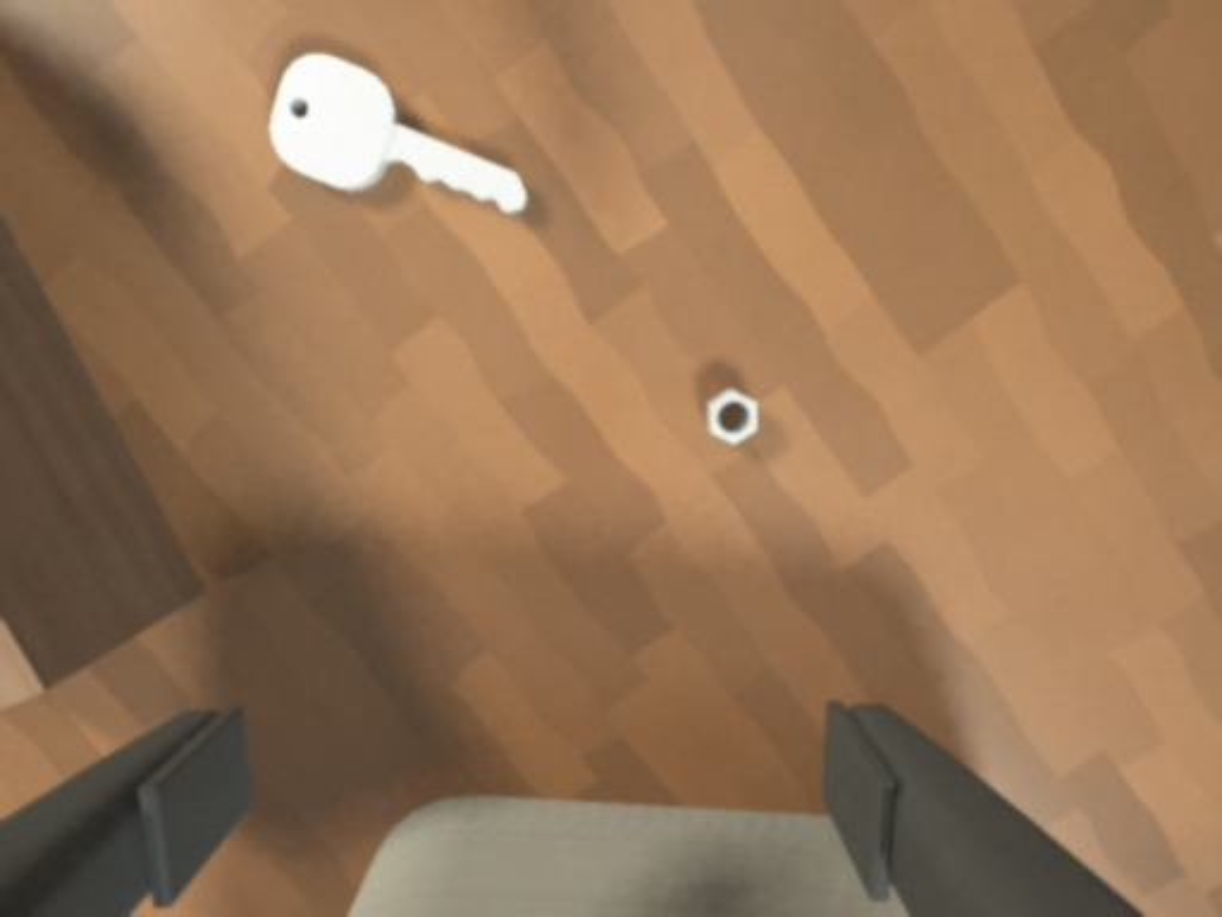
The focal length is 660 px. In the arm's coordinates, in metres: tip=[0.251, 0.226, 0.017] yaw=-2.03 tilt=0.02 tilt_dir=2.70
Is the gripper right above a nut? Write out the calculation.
Nut: at (748, 416)
Spot straight below the gripper: (566, 581)
Offset right in the picture: about 0.040 m
Offset up in the picture: about 0.037 m
Picture right, in the arm's axes = (cos(yaw), sin(yaw)) = (cos(-2.03), sin(-2.03)) = (-0.443, -0.896)
Picture up, in the arm's axes = (-sin(yaw), cos(yaw)) = (0.896, -0.443)
Move = offset right * picture right + offset up * picture up = 0.040 * (-0.443, -0.896) + 0.037 * (0.896, -0.443) = (0.015, -0.052) m
New position = tip + move = (0.251, 0.226) + (0.015, -0.052) = (0.266, 0.174) m
Distance to move = sqrt(0.015^2 + (-0.052)^2) = 0.054 m
Lined up (within 0.02 m)? 0.054 >= 0.02, so no
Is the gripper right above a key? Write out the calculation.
Key: at (368, 134)
Spot straight below the gripper: (566, 581)
Offset right in the picture: about -0.036 m
Offset up in the picture: about 0.094 m
Picture right, in the arm's axes = (cos(yaw), sin(yaw)) = (cos(-2.03), sin(-2.03)) = (-0.443, -0.896)
Picture up, in the arm's axes = (-sin(yaw), cos(yaw)) = (0.896, -0.443)
Move = offset right * picture right + offset up * picture up = -0.036 * (-0.443, -0.896) + 0.094 * (0.896, -0.443) = (0.100, -0.009) m
New position = tip + move = (0.251, 0.226) + (0.100, -0.009) = (0.351, 0.217) m
Distance to move = sqrt(0.100^2 + (-0.009)^2) = 0.100 m
Lined up (within 0.02 m)? 0.100 >= 0.02, so no
